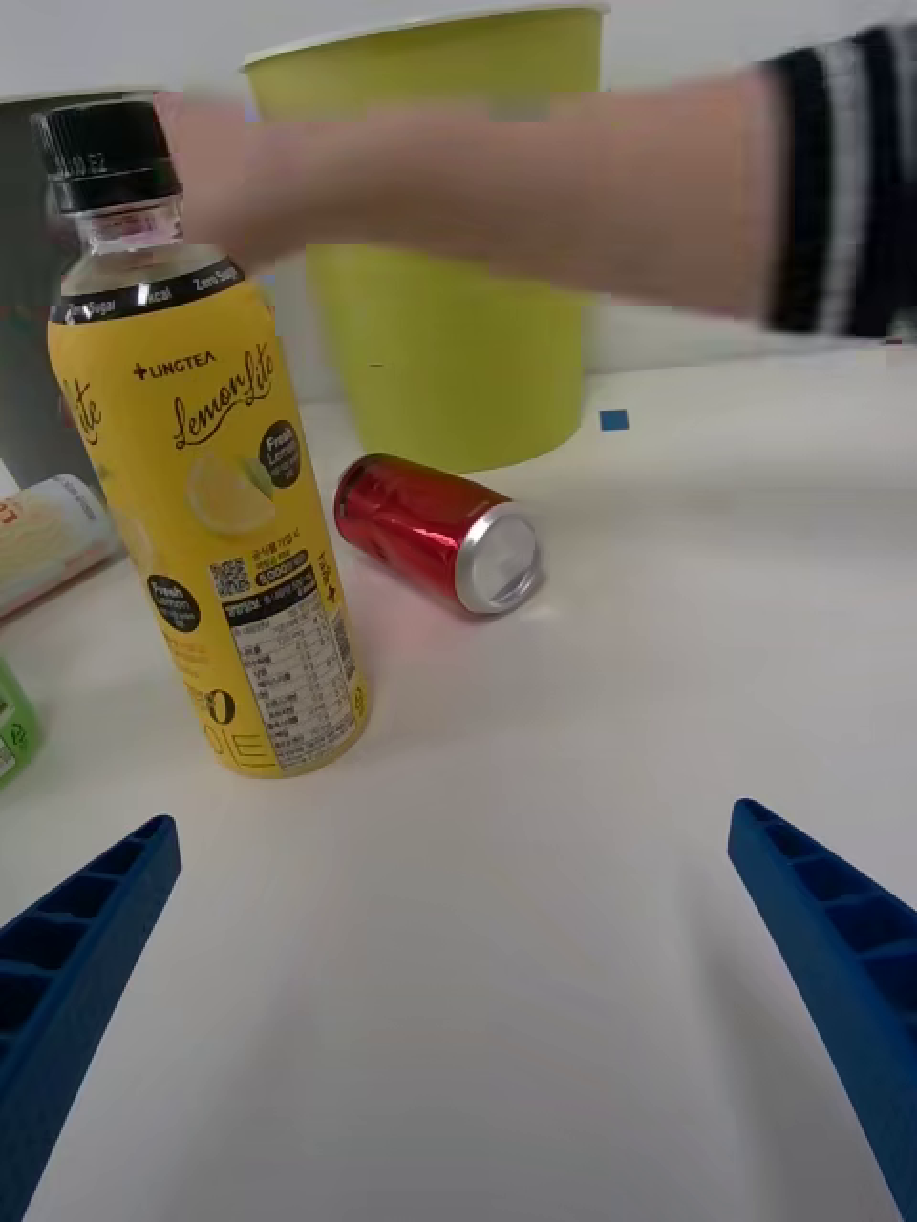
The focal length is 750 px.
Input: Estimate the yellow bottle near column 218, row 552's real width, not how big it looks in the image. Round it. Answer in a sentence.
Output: The yellow bottle near column 218, row 552 has a width of 0.06 m.
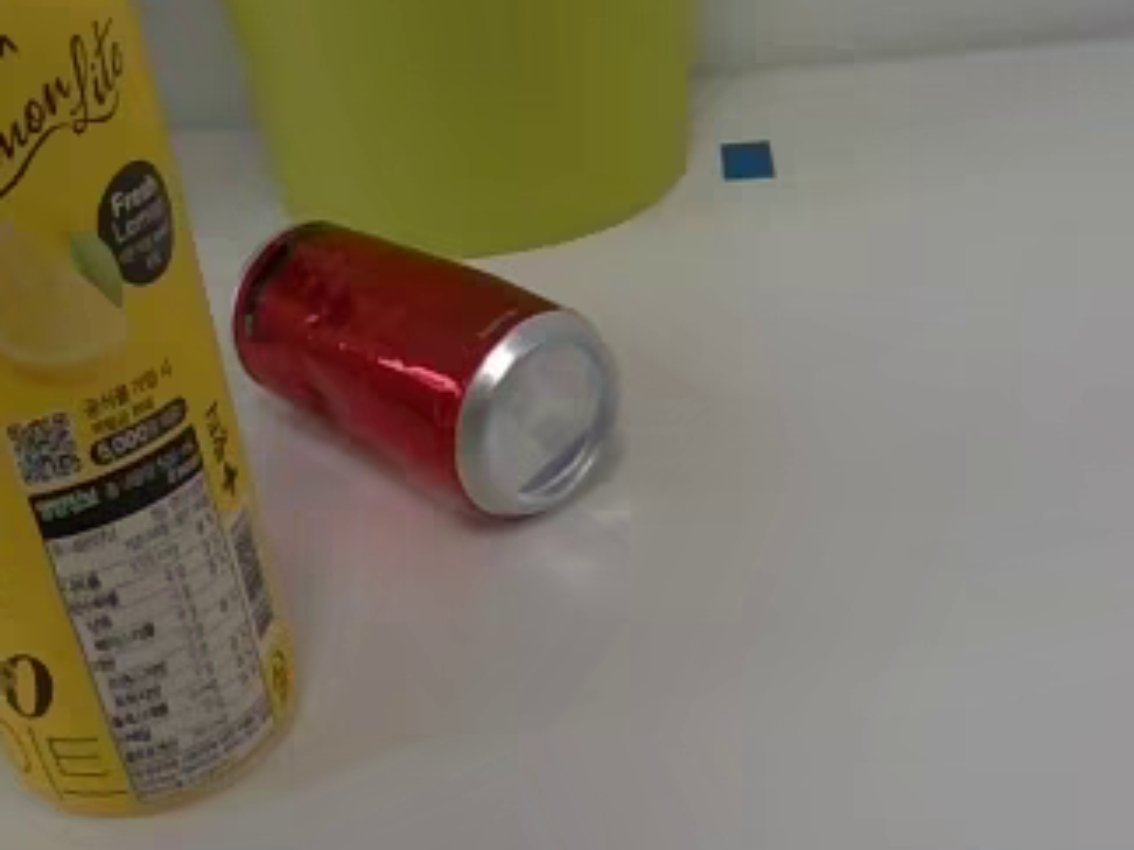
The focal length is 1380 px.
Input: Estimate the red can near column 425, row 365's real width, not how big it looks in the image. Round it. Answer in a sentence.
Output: The red can near column 425, row 365 has a width of 0.06 m.
